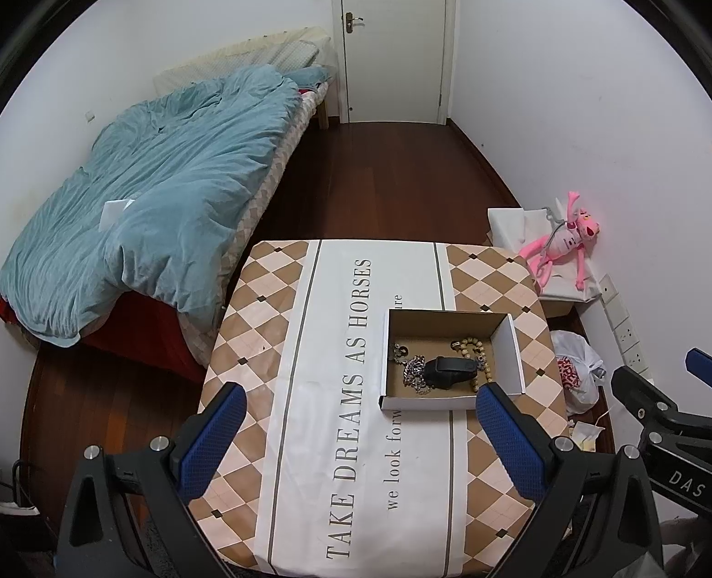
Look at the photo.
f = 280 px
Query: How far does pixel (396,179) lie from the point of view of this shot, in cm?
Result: 151.4cm
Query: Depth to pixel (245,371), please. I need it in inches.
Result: 15.2in
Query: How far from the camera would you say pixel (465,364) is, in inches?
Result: 12.9in
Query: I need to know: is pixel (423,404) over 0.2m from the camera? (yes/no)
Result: yes
